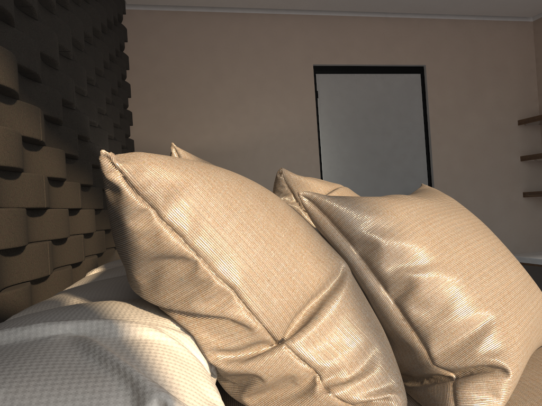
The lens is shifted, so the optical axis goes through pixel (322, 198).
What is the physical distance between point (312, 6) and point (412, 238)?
326 cm

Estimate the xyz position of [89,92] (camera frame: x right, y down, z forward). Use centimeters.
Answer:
(-110, -50, 220)

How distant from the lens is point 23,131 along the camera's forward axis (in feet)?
4.21

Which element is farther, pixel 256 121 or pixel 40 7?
pixel 256 121

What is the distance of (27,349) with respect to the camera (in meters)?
0.56

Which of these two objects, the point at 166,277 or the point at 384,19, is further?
the point at 384,19

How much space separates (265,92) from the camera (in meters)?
3.70

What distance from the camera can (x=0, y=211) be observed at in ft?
3.61

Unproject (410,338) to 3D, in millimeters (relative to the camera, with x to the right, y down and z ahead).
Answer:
(145, 229, 761)

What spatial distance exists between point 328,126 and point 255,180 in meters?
0.76

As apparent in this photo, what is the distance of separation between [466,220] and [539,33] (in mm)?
4034

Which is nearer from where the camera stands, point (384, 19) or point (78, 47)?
point (78, 47)

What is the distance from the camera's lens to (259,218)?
70 centimetres

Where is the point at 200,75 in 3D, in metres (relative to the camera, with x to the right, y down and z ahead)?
(-0.94, -0.95, 3.59)

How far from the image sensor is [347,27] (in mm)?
3871

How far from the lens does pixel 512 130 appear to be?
4.20 m

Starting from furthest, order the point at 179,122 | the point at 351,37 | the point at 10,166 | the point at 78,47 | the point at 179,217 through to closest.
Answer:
the point at 351,37 → the point at 179,122 → the point at 78,47 → the point at 10,166 → the point at 179,217

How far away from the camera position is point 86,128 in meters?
1.93

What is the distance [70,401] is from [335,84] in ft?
11.9

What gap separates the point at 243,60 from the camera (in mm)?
3668

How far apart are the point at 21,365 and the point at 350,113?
356 cm

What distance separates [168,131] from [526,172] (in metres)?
3.11

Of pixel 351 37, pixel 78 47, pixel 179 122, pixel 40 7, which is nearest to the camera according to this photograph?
pixel 40 7
